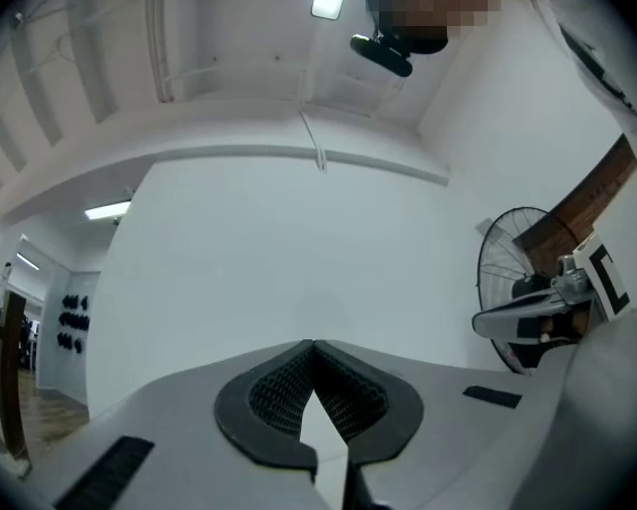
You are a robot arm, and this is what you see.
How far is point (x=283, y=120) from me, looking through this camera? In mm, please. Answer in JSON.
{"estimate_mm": 1122}
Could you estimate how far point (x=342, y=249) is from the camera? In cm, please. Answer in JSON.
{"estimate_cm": 68.7}
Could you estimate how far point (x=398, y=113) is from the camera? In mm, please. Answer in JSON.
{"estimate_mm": 1637}
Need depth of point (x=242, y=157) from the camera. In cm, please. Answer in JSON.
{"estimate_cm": 86.3}
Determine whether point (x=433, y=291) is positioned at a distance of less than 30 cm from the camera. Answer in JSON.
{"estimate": false}
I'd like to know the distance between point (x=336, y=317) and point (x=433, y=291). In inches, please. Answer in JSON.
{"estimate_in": 19.3}
